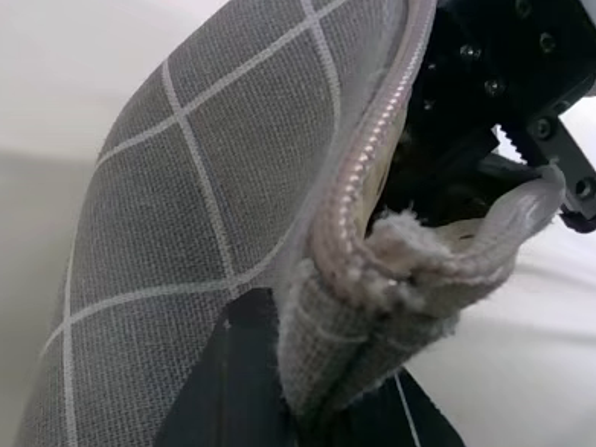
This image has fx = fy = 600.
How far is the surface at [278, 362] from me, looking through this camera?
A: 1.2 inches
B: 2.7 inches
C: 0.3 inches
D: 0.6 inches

B

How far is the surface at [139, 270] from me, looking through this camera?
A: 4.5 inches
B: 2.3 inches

A

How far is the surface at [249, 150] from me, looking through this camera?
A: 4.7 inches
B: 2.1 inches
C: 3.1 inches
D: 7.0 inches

A

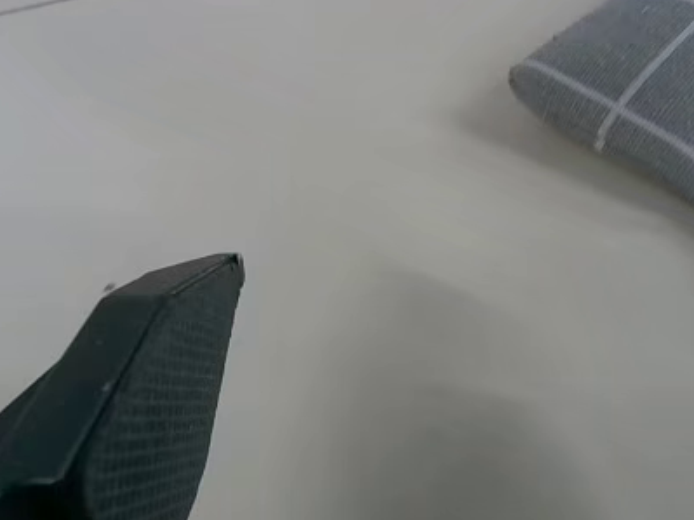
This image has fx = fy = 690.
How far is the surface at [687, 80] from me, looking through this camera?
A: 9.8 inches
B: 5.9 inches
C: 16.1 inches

B

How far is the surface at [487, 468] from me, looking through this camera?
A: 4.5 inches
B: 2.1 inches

A

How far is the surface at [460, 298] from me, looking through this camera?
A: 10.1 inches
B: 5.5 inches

B

